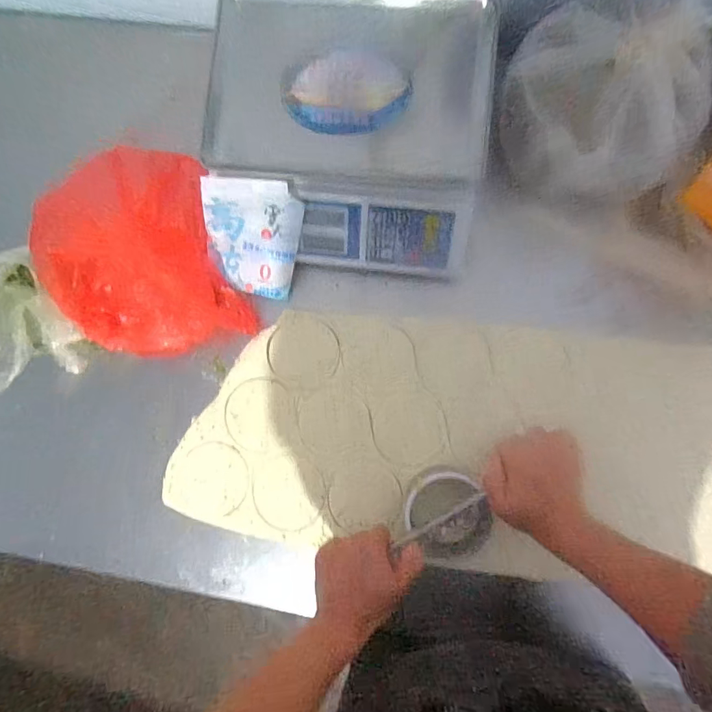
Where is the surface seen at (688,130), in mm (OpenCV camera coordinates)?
(367, -248, 497)

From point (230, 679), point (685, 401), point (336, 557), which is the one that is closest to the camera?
point (230, 679)

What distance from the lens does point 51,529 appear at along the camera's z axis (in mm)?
685

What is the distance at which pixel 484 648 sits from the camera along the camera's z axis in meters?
0.473

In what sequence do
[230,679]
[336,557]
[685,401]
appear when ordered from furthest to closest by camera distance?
[685,401] > [336,557] > [230,679]

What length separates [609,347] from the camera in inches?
24.08

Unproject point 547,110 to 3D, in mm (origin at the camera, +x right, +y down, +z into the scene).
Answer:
(216, -278, 509)

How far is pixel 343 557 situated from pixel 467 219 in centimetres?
43.0

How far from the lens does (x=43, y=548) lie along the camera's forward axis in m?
0.682

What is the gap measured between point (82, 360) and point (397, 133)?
0.510 meters

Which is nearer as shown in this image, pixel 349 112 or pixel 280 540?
pixel 349 112

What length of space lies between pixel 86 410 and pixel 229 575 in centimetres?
31.4

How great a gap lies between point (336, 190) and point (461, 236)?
0.549ft

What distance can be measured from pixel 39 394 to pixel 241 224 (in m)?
0.384

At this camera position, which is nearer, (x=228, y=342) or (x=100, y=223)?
(x=100, y=223)

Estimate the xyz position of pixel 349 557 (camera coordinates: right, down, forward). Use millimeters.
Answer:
(-7, 232, 537)

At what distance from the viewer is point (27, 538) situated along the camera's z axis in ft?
2.218

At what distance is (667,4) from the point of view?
1.590ft

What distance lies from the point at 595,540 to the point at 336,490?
30.9cm

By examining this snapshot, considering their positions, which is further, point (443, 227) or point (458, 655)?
point (443, 227)

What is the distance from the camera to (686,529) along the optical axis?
0.593m

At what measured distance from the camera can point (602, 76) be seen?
1.567 ft

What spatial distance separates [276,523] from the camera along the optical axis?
629 mm
